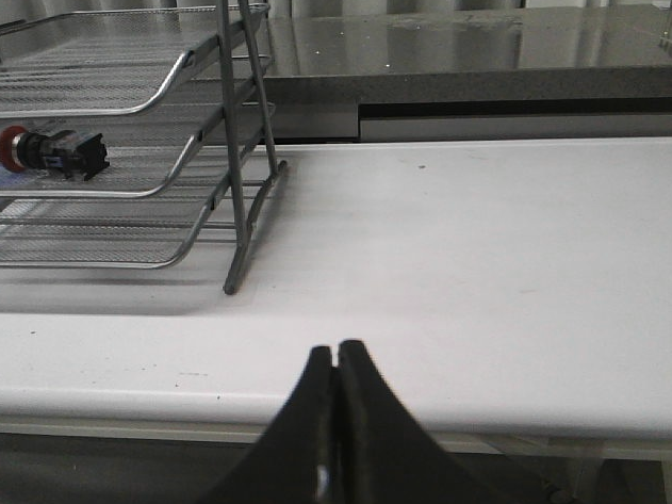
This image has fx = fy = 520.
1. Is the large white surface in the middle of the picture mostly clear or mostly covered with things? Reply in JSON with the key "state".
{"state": "mostly clear"}
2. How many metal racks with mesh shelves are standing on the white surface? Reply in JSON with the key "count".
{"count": 1}
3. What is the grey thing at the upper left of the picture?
It is a metal rack with mesh shelves.
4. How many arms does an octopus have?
An octopus has eight arms.
5. Estimate depth: the point at column 403, row 206. (in millimetres)
566
